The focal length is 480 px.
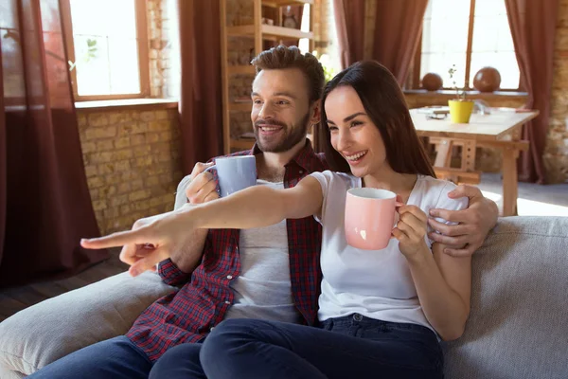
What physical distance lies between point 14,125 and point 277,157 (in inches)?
72.6

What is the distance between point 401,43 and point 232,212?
5.28 metres

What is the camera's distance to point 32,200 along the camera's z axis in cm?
280

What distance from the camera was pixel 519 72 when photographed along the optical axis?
18.0 feet

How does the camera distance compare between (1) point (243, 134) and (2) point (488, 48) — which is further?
(2) point (488, 48)

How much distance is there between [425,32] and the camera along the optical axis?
602 cm

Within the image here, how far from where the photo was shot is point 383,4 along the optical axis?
5.80 meters

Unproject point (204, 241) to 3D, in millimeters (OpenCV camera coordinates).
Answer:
(-235, 151, 1421)

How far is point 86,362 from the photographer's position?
1.12 meters

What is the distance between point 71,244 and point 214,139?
1410mm

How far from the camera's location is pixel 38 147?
2748 mm

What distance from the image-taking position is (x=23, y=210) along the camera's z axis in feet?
9.16

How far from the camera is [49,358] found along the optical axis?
3.82 feet

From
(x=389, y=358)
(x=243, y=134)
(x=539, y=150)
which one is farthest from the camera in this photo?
(x=539, y=150)

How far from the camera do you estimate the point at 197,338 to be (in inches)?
49.3

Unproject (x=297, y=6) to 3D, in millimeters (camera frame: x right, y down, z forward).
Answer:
(133, -1769, 4676)

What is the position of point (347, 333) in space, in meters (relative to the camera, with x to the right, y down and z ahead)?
(0.15, 0.34, 1.15)

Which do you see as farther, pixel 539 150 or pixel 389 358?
pixel 539 150

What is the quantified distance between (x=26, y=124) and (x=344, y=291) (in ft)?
7.40

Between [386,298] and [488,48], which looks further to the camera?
[488,48]

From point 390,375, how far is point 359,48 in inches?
203

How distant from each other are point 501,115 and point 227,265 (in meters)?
3.32

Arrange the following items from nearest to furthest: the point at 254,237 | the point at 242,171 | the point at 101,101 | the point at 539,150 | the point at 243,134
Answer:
1. the point at 242,171
2. the point at 254,237
3. the point at 101,101
4. the point at 243,134
5. the point at 539,150
